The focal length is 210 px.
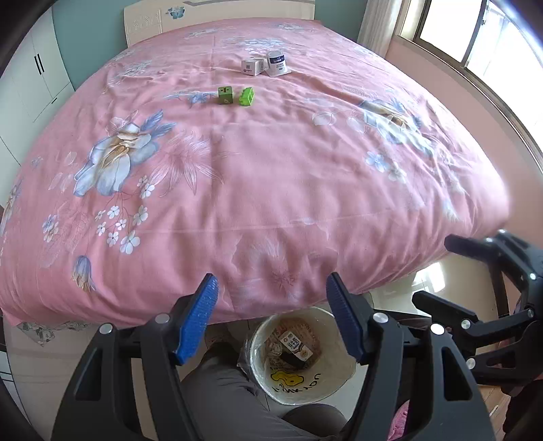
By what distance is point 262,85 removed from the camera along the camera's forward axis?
1.389ft

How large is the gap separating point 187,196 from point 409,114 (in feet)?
1.890

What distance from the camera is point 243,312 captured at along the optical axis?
0.268 metres

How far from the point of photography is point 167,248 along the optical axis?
0.227 metres

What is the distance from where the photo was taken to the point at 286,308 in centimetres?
29.9

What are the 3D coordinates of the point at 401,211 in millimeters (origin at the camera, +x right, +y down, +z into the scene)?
(194, -21, 272)

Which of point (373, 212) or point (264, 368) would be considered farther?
point (264, 368)

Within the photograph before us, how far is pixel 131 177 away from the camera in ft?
0.876

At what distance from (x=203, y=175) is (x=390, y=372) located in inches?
11.46

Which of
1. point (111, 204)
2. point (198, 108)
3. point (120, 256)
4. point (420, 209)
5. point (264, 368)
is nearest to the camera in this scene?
point (120, 256)

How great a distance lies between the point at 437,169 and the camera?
1.091 feet

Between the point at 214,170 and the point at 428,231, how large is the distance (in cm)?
35.5

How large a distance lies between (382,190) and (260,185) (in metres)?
0.182

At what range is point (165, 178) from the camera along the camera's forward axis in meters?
0.267

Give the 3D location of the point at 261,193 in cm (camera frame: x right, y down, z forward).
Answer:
(-1.6, -4.0, 26.2)

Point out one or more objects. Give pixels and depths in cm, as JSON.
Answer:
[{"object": "yogurt cup", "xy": [278, 63], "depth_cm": 43.2}, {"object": "pink bed", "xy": [272, 176], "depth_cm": 27.7}, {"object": "white box", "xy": [253, 66], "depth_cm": 43.1}]

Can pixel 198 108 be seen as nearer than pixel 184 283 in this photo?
No

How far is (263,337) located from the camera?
472 millimetres
